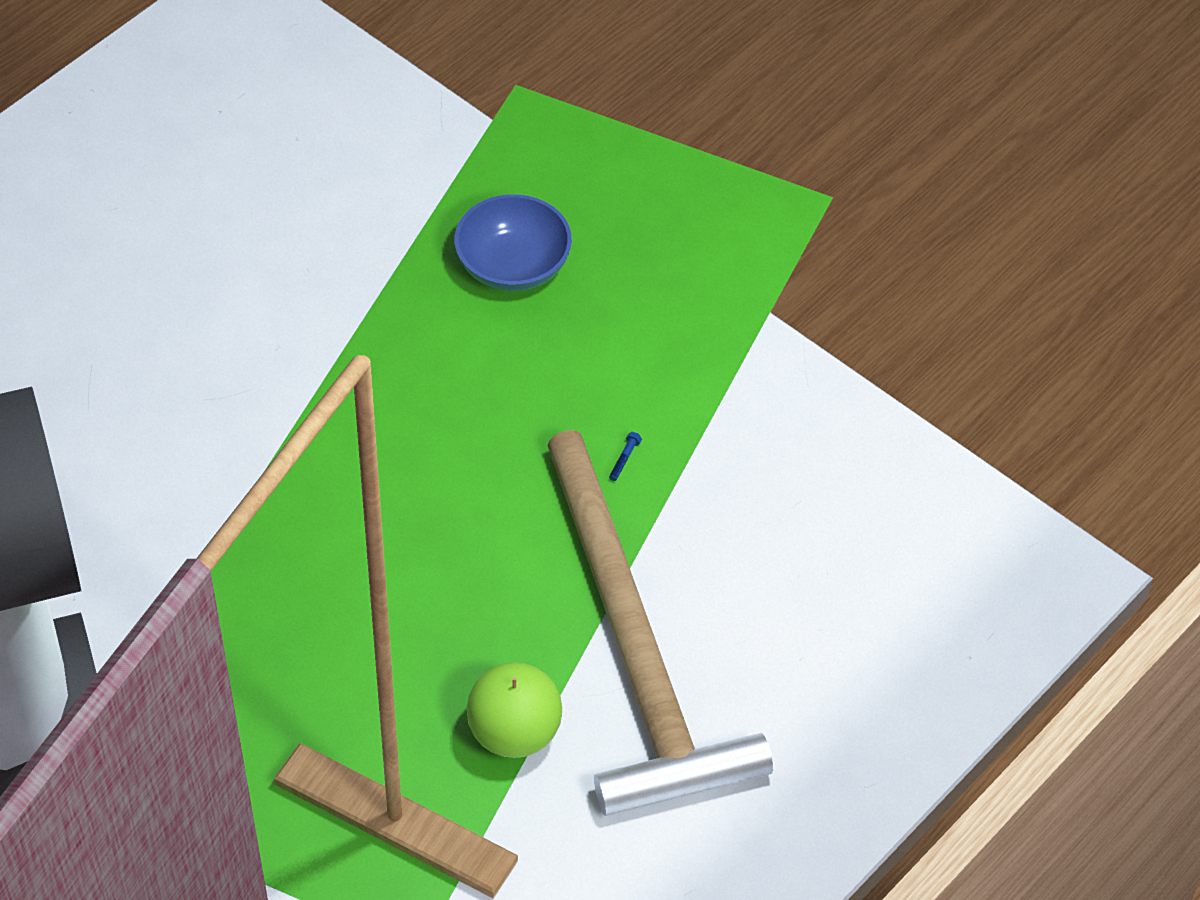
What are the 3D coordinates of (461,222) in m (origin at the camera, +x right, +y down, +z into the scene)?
(-0.099, -0.162, 2.104)

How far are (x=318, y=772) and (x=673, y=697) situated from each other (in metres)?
0.230

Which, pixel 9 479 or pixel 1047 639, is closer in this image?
pixel 9 479

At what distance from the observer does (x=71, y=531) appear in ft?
6.484

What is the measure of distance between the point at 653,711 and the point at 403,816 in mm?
172

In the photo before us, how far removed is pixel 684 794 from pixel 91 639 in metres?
0.402

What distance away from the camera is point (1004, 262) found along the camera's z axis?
326.0 cm

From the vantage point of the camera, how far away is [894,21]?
347.2 cm

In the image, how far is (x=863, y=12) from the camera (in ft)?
11.415

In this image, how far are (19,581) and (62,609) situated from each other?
0.472m

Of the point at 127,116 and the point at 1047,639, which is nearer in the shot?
the point at 1047,639

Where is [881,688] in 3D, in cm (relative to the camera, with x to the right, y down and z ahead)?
(18.2, 15.5, 191.7)

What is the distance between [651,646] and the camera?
1.904 metres

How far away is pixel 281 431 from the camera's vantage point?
202.8 cm

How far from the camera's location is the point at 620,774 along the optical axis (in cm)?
184.5

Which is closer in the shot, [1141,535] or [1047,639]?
[1047,639]

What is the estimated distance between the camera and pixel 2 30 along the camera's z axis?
3435 millimetres
